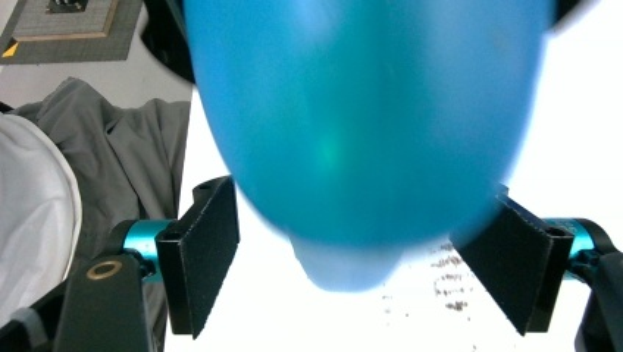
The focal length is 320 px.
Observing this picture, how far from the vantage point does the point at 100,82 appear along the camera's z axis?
1.291 meters

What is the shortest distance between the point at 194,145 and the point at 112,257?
0.283m

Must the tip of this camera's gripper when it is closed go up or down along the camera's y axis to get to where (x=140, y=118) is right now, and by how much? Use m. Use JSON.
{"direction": "up", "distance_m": 0.075}

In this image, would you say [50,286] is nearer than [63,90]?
Yes

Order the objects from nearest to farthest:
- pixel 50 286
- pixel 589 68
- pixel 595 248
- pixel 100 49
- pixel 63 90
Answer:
pixel 595 248
pixel 50 286
pixel 589 68
pixel 63 90
pixel 100 49

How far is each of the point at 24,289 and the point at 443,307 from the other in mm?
346

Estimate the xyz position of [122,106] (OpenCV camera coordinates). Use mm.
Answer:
(-733, -269, 1235)

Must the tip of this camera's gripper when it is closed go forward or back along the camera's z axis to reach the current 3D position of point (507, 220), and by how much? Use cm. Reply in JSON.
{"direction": "back", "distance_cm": 3.8}

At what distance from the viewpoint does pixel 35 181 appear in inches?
11.74

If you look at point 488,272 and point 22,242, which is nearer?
point 488,272

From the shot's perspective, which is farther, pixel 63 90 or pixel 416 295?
pixel 63 90

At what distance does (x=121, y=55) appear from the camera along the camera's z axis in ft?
4.359

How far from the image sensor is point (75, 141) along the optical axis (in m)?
0.333

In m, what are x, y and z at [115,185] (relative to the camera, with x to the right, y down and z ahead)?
(-0.210, 0.011, 0.340)

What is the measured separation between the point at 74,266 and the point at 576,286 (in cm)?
43.8

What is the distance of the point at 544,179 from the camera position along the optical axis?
0.908ft

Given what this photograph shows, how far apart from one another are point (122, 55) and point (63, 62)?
10.77 inches

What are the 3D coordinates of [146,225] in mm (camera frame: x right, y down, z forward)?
(-38, 11, 73)

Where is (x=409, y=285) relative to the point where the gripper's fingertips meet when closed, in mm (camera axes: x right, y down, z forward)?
(71, 83, 146)

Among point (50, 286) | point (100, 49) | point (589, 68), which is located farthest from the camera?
point (100, 49)

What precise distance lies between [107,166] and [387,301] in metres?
0.312

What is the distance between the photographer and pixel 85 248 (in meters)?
0.318

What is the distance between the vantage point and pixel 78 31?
138.5 centimetres

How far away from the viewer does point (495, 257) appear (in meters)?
0.081

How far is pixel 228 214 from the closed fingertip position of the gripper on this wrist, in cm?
3.8

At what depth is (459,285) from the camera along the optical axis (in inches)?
10.01

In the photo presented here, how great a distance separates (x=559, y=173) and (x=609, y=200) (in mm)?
41
